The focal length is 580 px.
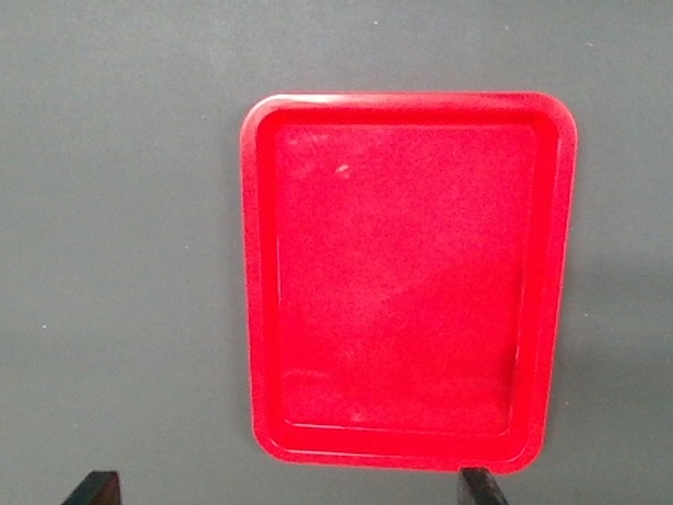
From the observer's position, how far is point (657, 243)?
49.1 centimetres

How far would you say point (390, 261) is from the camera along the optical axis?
513 millimetres

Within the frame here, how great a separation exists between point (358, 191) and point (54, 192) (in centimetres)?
27.7

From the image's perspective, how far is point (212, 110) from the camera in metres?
0.50

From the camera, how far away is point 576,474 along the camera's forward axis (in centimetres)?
54.1

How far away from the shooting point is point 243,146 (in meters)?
0.49

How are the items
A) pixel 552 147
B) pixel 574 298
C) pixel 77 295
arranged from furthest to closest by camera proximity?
pixel 77 295
pixel 574 298
pixel 552 147

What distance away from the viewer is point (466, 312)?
0.52 metres

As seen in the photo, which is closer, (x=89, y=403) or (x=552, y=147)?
(x=552, y=147)

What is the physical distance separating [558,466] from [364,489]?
18.7 centimetres

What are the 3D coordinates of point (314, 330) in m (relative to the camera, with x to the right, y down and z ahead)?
(-0.021, 0.072, 0.532)

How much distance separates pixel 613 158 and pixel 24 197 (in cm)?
51.6

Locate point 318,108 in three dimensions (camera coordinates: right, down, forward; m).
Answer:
(-0.015, -0.116, 0.478)

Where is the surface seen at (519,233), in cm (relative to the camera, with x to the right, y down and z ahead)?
(15.5, -1.6, 49.7)

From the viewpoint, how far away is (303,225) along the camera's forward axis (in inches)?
20.16

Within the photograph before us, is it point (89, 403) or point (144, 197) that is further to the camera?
point (89, 403)

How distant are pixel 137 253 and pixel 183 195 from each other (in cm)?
7.2

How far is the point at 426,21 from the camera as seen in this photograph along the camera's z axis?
47.1 centimetres

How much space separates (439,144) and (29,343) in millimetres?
436

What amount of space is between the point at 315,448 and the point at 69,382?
0.26m

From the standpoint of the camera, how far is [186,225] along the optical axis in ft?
1.72

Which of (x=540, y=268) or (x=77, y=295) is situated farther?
(x=77, y=295)

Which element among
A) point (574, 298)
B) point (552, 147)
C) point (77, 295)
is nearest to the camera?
point (552, 147)
